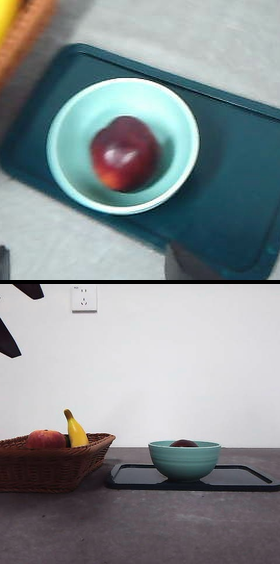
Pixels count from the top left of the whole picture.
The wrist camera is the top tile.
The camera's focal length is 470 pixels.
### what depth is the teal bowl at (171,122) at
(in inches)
16.1 inches

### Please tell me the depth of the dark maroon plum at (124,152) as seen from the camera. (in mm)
374 millimeters

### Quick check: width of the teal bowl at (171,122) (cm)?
12.5 centimeters

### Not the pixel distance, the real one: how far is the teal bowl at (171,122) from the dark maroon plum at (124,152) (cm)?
6.2 centimeters

